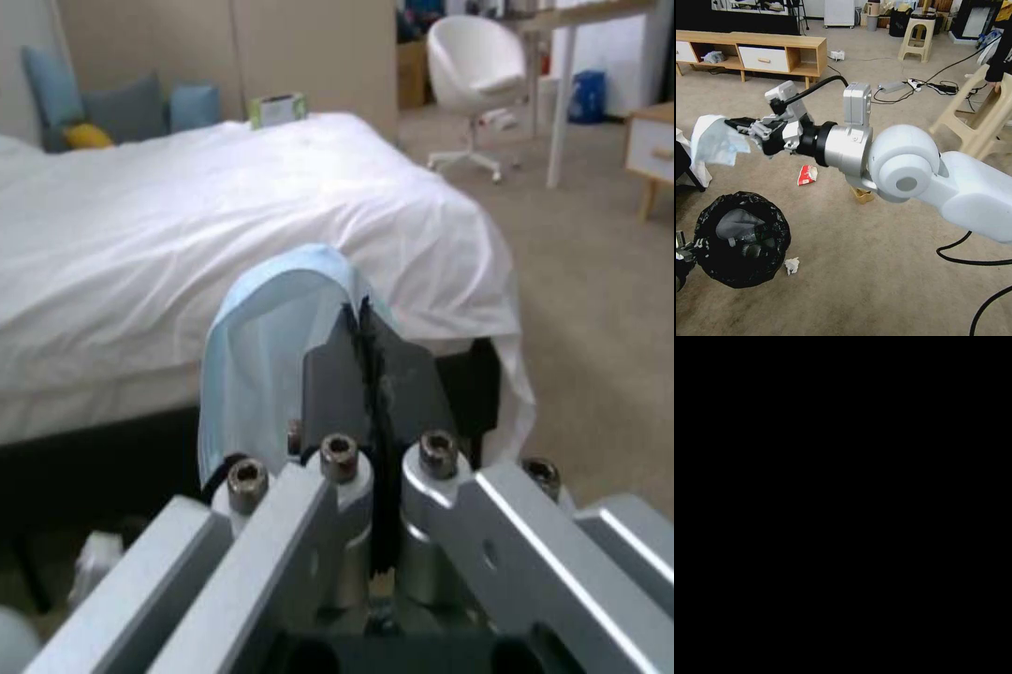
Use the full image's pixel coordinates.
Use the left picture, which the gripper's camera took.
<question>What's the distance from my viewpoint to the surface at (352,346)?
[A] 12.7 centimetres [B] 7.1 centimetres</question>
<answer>[A]</answer>
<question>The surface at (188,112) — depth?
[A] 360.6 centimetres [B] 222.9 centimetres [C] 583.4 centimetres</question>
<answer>[A]</answer>
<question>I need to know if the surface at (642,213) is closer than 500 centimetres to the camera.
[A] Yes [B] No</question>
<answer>[A]</answer>
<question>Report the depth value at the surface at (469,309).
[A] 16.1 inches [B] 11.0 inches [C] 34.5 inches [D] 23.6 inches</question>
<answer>[C]</answer>
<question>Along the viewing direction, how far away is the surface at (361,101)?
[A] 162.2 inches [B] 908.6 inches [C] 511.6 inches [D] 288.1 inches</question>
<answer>[A]</answer>
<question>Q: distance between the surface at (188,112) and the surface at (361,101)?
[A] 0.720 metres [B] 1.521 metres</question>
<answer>[B]</answer>
